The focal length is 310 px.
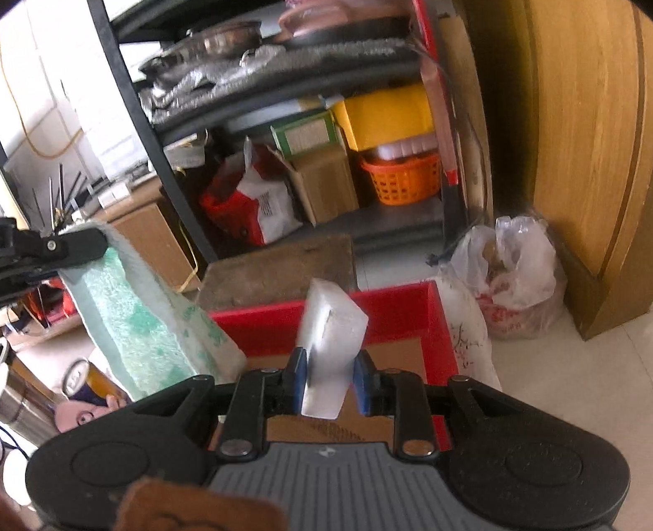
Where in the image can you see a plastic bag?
[511,278]

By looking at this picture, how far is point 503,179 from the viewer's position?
76.9 cm

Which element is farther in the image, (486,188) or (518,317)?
(486,188)

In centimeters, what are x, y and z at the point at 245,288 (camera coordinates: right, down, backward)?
(-12.8, 3.6, -48.0)

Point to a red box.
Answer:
(407, 303)

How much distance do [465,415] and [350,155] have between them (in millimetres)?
706

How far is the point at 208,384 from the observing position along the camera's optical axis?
3.23 inches

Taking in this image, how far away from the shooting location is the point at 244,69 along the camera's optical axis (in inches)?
16.75

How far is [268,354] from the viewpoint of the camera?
34.5 centimetres

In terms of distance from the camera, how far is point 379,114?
0.573m

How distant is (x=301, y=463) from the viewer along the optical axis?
51 mm

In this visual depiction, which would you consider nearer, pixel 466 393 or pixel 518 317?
pixel 466 393

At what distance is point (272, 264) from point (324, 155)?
319 mm

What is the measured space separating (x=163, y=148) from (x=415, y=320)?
0.551 meters

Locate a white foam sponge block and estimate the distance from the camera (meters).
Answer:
[331, 332], 0.116 meters

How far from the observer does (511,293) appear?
39.7 centimetres

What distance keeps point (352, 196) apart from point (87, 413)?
2.272 feet

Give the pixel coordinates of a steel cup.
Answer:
(17, 407)

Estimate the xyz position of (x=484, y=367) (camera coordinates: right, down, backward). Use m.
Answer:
(0.157, 0.099, -0.266)

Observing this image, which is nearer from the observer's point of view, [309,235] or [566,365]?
[566,365]

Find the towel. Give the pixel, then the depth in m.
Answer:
(133,324), 0.155 m

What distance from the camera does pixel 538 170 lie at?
0.574m
